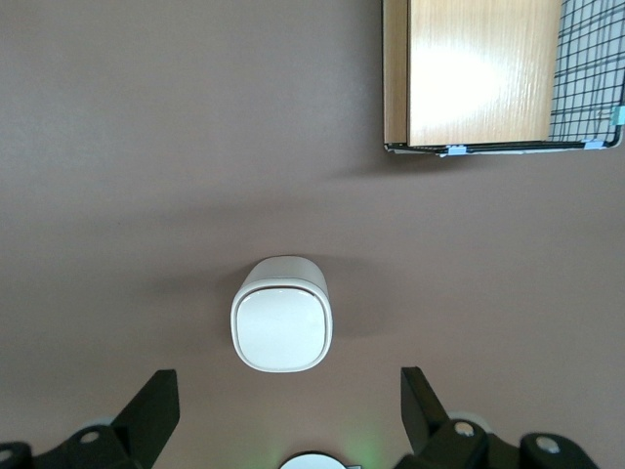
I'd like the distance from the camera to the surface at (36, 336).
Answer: 64.0 centimeters.
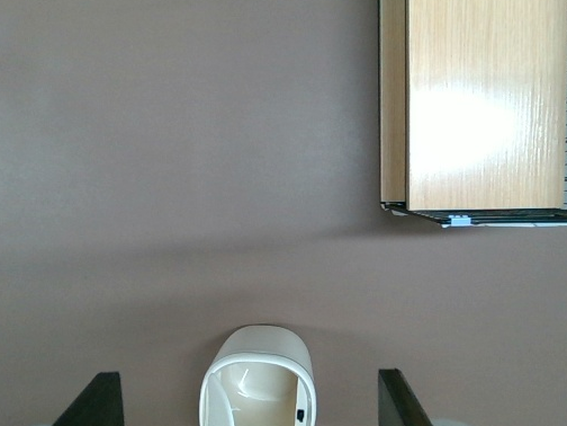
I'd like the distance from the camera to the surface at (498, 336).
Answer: 60.5 centimeters.
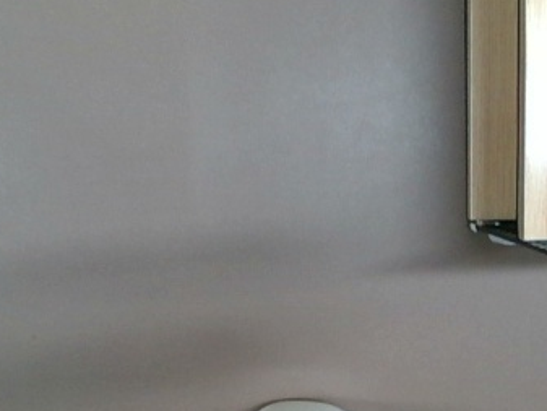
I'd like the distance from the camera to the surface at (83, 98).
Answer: 59.9 centimeters.
